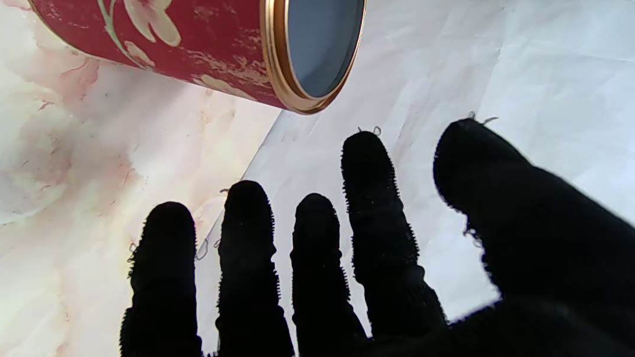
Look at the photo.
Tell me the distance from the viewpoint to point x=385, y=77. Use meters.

0.481 m.

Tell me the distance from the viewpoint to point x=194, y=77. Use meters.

0.164 m.

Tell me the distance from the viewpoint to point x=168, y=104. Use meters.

0.296 m.

